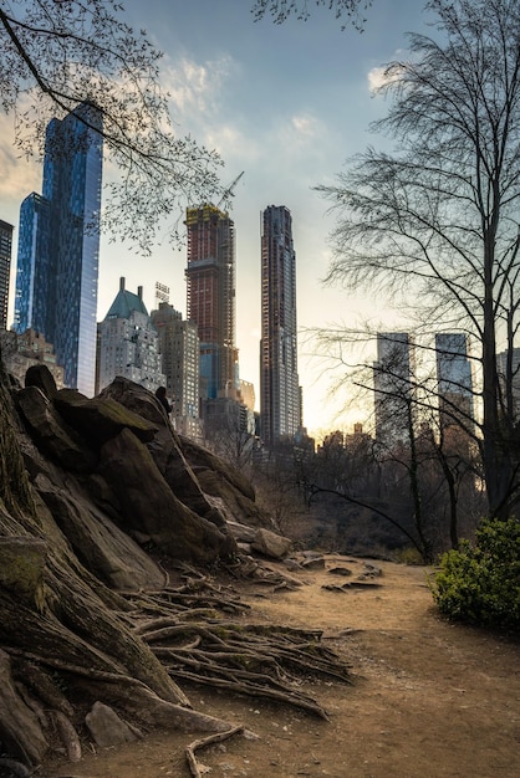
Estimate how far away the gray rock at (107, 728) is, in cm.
316.2
